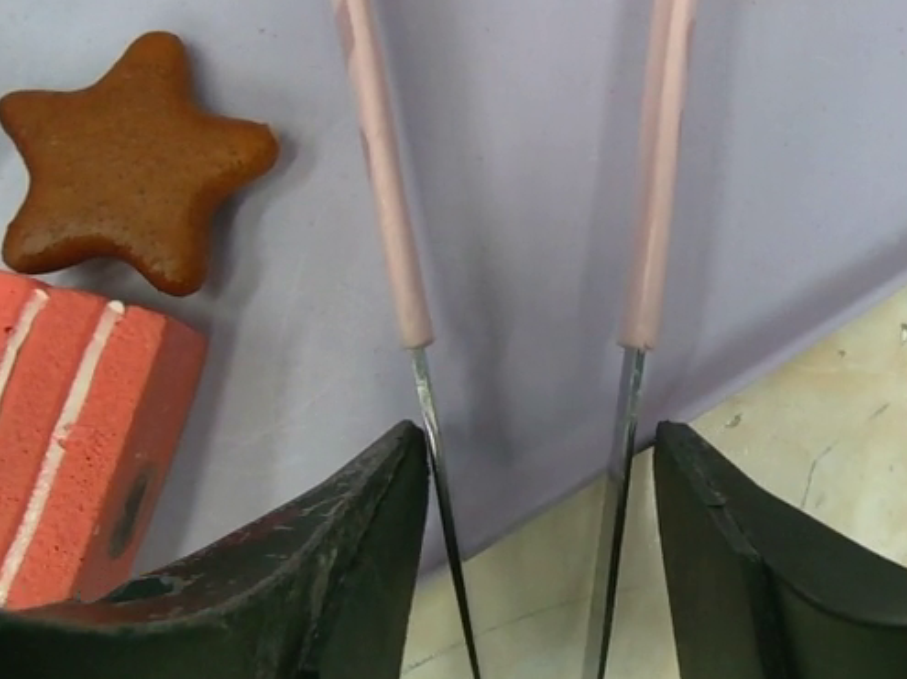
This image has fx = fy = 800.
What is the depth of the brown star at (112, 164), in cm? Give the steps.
Actual span ≈ 4.3 cm
Edge pixels: (26, 164), (272, 164)
Span in the image = 272 - 26 = 246 px
Distance = focal length × actual span / span in the image = 800 × 4.3 / 246 = 14.0 cm
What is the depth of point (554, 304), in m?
0.165
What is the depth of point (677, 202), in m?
0.167
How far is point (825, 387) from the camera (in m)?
0.173
